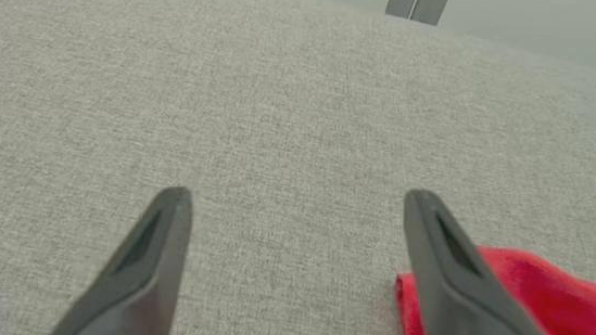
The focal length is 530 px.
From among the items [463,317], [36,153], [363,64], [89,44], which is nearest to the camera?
[463,317]

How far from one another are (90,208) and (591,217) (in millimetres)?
219

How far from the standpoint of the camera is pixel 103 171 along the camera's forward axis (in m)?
0.205

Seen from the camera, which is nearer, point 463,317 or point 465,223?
point 463,317

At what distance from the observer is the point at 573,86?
363 millimetres

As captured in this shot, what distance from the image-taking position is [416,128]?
0.891 feet

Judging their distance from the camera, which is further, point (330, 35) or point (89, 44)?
point (330, 35)

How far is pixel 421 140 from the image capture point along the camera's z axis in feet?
0.866

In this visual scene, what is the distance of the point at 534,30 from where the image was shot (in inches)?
27.54

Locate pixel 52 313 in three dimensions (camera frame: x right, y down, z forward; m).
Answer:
(-0.076, 0.046, 0.160)

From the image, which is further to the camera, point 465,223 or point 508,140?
point 508,140

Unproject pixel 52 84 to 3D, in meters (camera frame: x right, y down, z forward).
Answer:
(-0.113, -0.039, 0.240)

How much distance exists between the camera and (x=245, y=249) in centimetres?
19.2

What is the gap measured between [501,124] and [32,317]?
24.6 cm

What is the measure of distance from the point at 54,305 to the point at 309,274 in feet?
0.280

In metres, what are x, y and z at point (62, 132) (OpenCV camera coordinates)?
(-0.098, -0.015, 0.217)

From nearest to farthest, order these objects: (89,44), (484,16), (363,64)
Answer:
(89,44) < (363,64) < (484,16)

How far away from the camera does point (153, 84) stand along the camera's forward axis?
0.253 m

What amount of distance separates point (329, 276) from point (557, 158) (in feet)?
0.517

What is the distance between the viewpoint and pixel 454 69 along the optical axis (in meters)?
0.337

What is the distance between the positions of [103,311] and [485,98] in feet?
0.932

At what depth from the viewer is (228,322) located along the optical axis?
0.558 ft

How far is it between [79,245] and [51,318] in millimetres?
28
